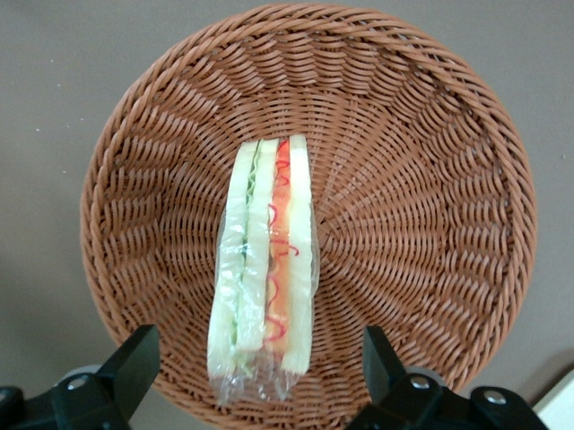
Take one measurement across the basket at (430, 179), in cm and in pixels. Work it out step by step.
Real size: about 28.8 cm
Edges: (81, 217), (535, 217)
Apparent size = 535 - 81 = 454 px
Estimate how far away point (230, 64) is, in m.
0.219
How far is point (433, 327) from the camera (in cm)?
26.0
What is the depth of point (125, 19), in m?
0.254
